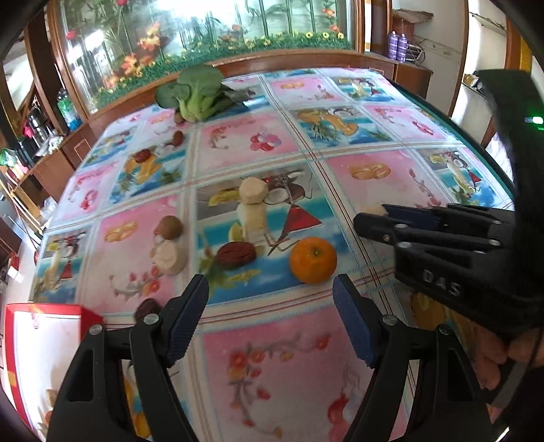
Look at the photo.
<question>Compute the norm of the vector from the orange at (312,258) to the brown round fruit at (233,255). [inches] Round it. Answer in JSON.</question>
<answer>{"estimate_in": 2}</answer>
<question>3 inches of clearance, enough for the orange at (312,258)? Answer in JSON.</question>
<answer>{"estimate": true}</answer>
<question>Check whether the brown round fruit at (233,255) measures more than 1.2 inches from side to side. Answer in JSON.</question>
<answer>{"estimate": false}</answer>
